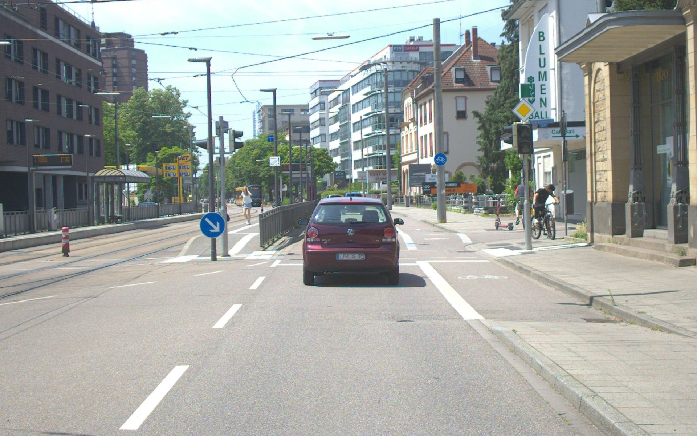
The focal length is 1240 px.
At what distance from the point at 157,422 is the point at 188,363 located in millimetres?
2766

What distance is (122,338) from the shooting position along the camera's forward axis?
42.2 feet

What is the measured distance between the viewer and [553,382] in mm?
9928

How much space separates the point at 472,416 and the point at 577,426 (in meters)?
0.70

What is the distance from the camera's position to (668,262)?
72.1ft

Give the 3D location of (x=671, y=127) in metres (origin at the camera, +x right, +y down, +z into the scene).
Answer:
(7.22, -1.90, 27.64)

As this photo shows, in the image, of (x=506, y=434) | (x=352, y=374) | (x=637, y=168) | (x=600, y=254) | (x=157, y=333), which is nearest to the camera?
(x=506, y=434)

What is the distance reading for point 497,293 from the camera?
1863 centimetres

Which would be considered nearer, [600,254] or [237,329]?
[237,329]

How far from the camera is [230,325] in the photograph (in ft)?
45.5

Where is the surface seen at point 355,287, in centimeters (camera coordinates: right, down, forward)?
(15, 114, 1930)

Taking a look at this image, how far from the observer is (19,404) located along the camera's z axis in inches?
351

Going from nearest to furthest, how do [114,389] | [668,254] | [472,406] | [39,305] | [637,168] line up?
[472,406]
[114,389]
[39,305]
[668,254]
[637,168]

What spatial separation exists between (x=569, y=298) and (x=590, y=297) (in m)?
0.33

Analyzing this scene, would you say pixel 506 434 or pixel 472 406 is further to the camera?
pixel 472 406

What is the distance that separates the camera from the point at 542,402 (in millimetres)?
8899

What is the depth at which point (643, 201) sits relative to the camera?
2617cm

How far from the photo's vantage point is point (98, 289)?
20247 millimetres

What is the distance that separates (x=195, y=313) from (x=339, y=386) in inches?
240

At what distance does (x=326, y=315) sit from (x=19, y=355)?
426 cm

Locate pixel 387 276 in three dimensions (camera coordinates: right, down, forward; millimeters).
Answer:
(721, 1101, 21910)

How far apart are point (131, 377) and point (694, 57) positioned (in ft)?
51.3

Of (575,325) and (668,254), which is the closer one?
(575,325)
